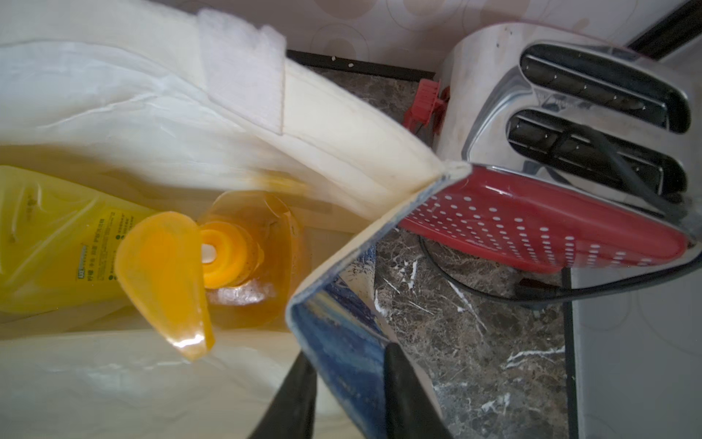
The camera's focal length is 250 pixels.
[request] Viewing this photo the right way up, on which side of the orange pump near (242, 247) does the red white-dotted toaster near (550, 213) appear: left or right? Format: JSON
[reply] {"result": "right"}
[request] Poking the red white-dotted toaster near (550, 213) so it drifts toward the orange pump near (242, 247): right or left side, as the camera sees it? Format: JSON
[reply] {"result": "right"}
